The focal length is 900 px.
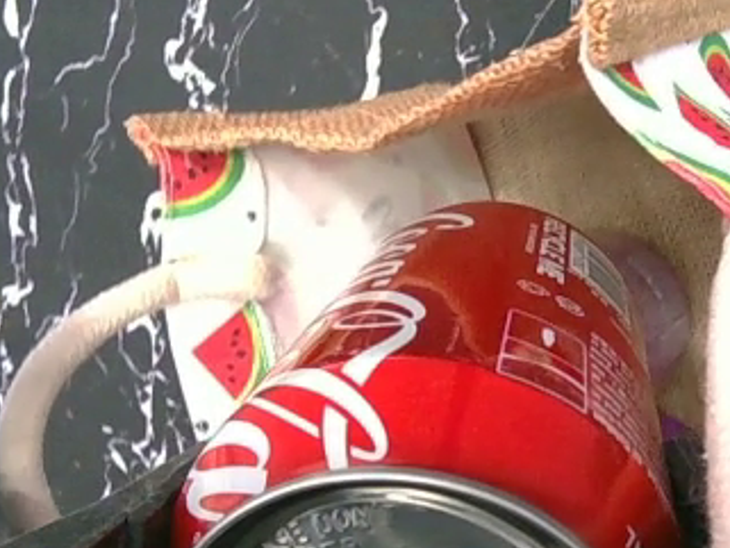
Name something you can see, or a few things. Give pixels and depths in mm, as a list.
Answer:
- red can (455,417): 101 mm

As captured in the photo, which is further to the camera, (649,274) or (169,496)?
(649,274)

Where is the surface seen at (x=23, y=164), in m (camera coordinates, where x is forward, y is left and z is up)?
(0.478, 0.167, 0.053)

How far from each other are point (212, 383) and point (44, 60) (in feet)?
0.942

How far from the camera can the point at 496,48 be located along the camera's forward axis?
34.5 centimetres

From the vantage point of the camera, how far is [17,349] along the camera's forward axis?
1.631 ft

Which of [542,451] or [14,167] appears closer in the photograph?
[542,451]

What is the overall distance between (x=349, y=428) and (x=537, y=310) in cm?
4.0

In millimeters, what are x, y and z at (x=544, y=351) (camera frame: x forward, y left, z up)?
(117, -24, -10)

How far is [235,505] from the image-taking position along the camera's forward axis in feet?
0.327

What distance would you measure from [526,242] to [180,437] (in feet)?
1.078

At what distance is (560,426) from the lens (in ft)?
0.339

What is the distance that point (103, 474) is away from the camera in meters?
0.478

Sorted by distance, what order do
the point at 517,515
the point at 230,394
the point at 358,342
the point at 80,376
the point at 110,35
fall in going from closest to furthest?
the point at 517,515
the point at 358,342
the point at 230,394
the point at 110,35
the point at 80,376

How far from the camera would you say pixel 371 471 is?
0.094 m

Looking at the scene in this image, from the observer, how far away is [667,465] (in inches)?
5.07

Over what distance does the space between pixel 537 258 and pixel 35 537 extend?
0.279ft

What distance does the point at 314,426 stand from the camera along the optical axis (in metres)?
0.103
